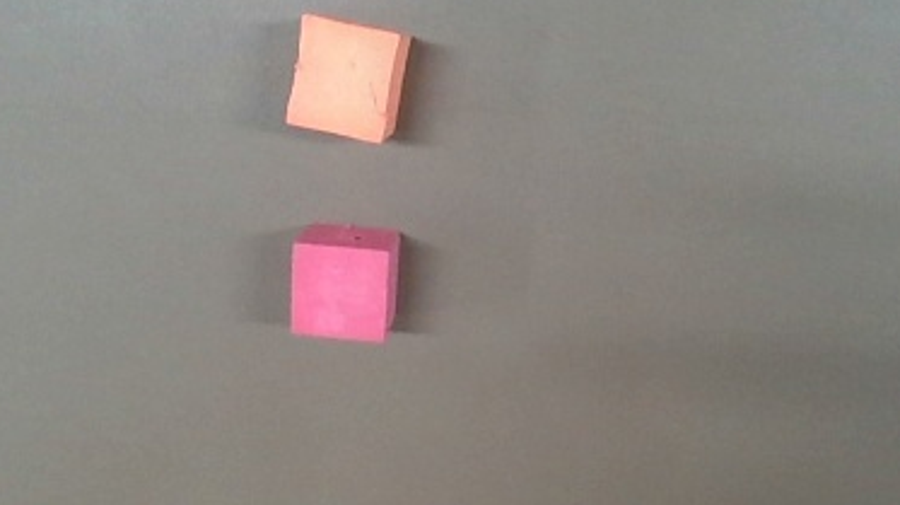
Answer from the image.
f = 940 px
Question: In a coordinate system for this image where y increases upward, would the pinkish-red cube at <341, 283> get a lower y value than the orange block at <348, 73>?
Answer: yes

Question: If rows were numbered upward starting from the bottom edge, which of the pinkish-red cube at <341, 283> or the orange block at <348, 73> would be in a higher-numbered row?
Answer: the orange block

